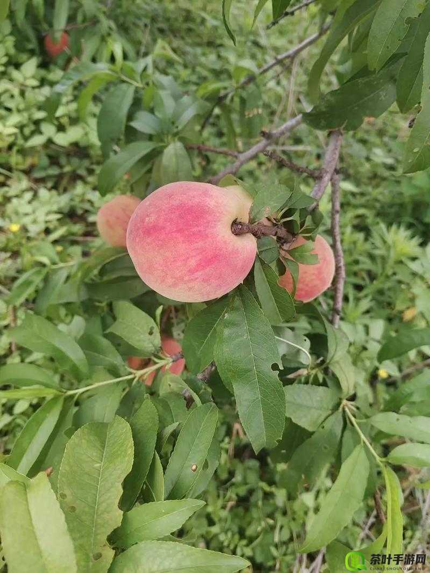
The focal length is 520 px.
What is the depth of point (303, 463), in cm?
33.0
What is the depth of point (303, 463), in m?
0.33
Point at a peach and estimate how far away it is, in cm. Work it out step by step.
Pixel: (191, 241)
Endpoints: (130, 219), (252, 263)
Apparent size = √((252 - 130)² + (263 - 219)²) = 130 px
True size ≈ 6.5 cm
Depth = focal length × true size / apparent size = 520 × 6.5 / 130 = 26.0 cm
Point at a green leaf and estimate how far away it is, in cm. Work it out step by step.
Pixel: (251, 369)
Endpoints: (237, 290), (267, 446)
Apparent size = √((267 - 237)² + (446 - 290)²) = 159 px
True size ≈ 8.2 cm
Depth = focal length × true size / apparent size = 520 × 8.2 / 159 = 26.8 cm
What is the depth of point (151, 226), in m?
0.26
